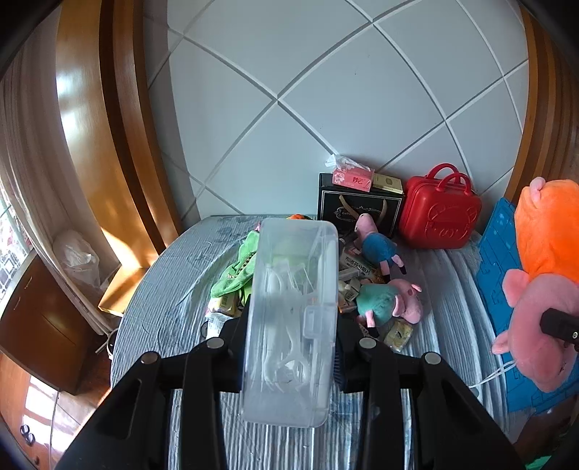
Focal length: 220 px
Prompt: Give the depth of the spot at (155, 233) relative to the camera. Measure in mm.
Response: Estimated at 806 mm.

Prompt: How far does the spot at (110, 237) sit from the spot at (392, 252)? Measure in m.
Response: Best guess: 1.142 m.

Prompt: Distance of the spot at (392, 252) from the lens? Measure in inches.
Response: 22.4 in or so.

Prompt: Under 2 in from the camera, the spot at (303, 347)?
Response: No

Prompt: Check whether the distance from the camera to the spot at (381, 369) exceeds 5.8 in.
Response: No

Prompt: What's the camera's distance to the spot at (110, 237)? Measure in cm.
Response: Close to 79.1 cm.

